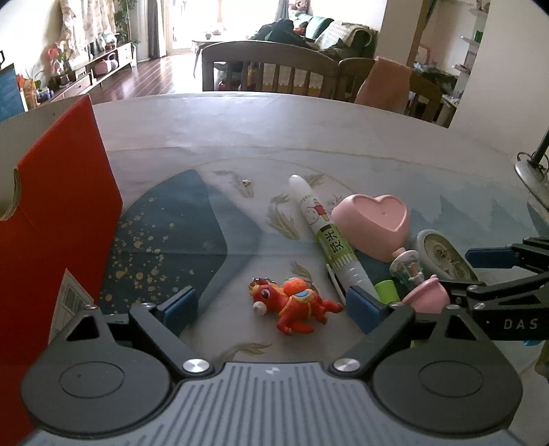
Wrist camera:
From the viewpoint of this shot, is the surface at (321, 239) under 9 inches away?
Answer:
Yep
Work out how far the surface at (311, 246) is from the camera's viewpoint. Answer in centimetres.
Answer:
18.9
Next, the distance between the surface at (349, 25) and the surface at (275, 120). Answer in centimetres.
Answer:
176.8
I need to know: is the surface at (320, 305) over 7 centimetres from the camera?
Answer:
Yep
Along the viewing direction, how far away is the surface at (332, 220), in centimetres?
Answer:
20.3
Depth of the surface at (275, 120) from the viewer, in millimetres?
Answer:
317
